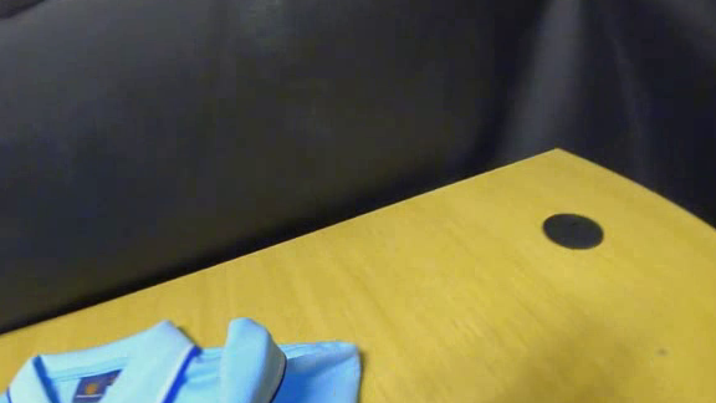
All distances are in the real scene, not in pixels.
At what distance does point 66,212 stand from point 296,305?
8.19 inches

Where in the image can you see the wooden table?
[559, 384]

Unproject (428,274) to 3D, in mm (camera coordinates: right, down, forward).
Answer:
(54, 58, 288)

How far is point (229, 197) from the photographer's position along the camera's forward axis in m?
0.322

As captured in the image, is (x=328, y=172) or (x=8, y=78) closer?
(x=8, y=78)

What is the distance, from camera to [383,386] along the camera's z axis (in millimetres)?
201

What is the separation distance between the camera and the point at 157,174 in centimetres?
28.5

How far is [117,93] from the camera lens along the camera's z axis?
0.246m

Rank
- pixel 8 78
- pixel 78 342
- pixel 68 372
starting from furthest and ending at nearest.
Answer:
1. pixel 78 342
2. pixel 68 372
3. pixel 8 78

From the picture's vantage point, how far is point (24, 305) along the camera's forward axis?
0.267 metres

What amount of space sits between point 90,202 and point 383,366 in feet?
0.861

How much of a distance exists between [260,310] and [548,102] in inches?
18.29

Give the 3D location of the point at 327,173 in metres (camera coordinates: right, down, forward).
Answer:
(-0.027, -0.028, 0.357)

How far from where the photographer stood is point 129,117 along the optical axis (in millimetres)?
258

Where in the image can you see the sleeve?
(252, 372)

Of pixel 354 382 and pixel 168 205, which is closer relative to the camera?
pixel 354 382

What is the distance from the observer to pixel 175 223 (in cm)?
31.0

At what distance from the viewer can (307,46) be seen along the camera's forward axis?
0.301m

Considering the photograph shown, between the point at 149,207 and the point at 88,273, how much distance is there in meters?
0.095
